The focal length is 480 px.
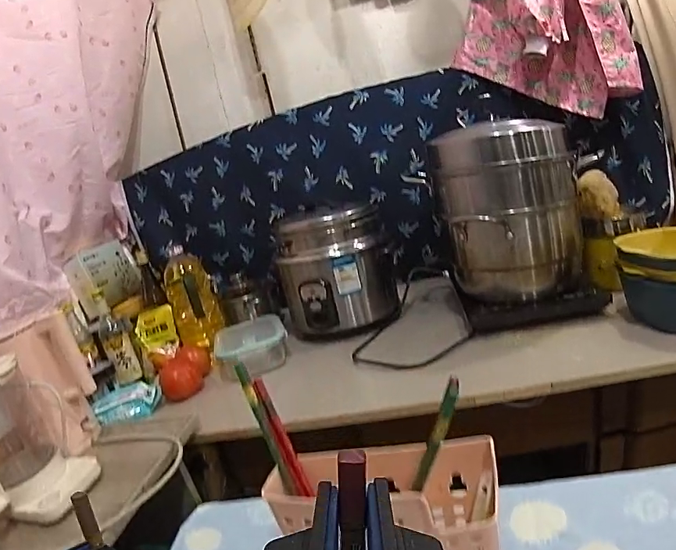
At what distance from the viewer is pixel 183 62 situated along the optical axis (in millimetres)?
1324

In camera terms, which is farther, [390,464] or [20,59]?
[20,59]

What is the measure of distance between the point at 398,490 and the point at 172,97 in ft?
4.375

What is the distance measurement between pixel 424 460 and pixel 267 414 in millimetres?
154

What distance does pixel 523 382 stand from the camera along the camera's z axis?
66.5 centimetres

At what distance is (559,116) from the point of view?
1054mm

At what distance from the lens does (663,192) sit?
0.966 metres

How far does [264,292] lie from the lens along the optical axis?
122.1cm

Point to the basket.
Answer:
(468, 517)

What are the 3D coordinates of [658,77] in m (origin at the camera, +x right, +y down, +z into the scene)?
(0.738, -0.518, 0.906)

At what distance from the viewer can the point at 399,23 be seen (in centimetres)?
121.1

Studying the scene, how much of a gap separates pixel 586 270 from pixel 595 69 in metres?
0.482

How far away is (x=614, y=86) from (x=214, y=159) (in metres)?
0.997

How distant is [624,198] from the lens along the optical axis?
101.1 centimetres

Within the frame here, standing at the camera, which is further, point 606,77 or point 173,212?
point 173,212

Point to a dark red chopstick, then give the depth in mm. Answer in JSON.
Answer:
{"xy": [353, 501], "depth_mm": 106}

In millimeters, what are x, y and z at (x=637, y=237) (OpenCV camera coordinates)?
(580, -101, 823)

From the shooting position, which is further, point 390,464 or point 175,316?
point 175,316

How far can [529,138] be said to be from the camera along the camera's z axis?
77.6 centimetres
